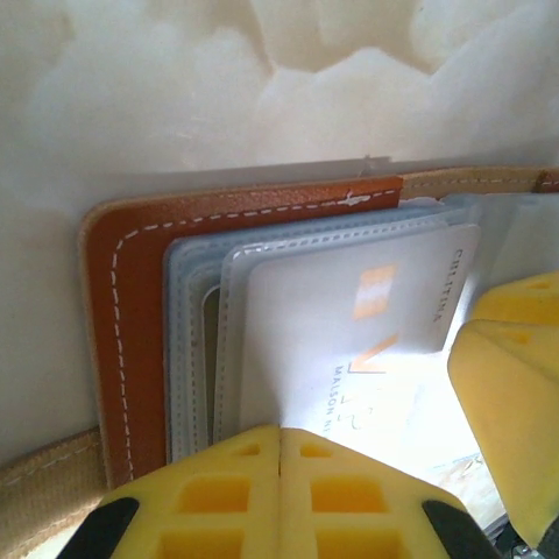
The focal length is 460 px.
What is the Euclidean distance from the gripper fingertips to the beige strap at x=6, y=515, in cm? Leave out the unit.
4.9
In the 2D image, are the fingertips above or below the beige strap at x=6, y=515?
above
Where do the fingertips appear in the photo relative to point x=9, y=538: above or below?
above
